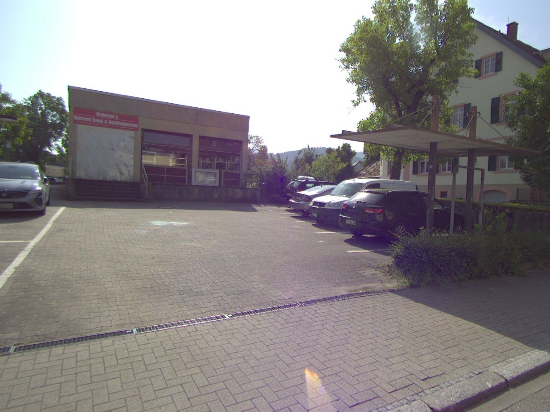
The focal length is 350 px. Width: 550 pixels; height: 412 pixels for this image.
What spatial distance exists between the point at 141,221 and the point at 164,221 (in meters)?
0.60

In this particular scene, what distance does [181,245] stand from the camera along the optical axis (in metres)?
7.11

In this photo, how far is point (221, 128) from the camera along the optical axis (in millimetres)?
21584

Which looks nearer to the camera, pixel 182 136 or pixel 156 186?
pixel 156 186

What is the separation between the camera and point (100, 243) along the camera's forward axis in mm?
6800

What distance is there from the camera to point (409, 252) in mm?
6091

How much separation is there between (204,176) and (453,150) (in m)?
12.9

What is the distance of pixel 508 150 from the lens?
30.4ft

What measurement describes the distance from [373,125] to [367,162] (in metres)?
52.3

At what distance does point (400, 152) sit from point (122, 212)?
13.5 metres

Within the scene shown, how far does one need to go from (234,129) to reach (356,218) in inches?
576

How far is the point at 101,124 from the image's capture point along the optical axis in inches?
725

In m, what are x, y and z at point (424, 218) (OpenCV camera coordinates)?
(3.50, 0.28, 7.99)

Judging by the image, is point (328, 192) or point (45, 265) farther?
point (328, 192)

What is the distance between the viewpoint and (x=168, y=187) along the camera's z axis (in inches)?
718

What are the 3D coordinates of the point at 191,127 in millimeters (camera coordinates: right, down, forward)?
(-4904, -4433, 20672)

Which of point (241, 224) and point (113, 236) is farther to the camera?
point (241, 224)

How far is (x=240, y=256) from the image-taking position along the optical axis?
6.61 metres

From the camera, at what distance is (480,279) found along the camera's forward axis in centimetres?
586

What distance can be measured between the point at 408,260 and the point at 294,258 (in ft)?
6.78

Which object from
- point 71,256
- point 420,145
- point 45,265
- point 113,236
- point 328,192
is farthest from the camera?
point 328,192

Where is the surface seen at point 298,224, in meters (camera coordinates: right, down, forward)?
(0.77, 0.58, 11.06)

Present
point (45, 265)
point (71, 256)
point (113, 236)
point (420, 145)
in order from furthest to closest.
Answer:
point (420, 145), point (113, 236), point (71, 256), point (45, 265)
